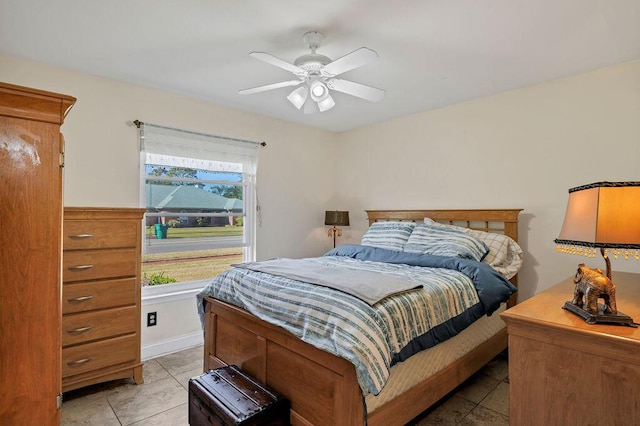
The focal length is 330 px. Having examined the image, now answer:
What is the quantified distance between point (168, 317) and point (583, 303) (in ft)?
10.4

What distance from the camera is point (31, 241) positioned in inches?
36.0

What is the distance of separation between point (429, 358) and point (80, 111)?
10.5 feet

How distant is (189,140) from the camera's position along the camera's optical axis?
3.31 meters

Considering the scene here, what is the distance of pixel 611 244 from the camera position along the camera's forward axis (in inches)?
43.4

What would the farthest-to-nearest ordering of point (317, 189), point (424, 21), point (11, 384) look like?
point (317, 189) → point (424, 21) → point (11, 384)

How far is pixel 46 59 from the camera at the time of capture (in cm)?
252

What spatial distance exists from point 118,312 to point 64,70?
198 cm

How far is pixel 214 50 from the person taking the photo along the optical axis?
2.37 m

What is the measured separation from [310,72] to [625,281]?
2245mm

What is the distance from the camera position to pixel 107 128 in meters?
2.87

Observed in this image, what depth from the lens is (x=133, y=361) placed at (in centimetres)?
249

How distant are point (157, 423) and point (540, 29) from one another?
3.40 meters

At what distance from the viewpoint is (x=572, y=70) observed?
2.70 meters

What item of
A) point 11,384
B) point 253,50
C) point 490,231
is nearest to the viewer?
point 11,384

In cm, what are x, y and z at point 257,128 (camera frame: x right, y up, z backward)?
(-73, 98, -386)

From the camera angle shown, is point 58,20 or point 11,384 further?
point 58,20

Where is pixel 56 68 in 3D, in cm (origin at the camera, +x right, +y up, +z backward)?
(-209, 115, -263)

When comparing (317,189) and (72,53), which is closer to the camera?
(72,53)

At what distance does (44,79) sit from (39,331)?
255 centimetres

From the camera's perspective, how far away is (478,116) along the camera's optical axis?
337 centimetres

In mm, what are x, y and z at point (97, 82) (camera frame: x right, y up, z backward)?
(-1891, 1109, -2816)

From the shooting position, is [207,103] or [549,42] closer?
[549,42]
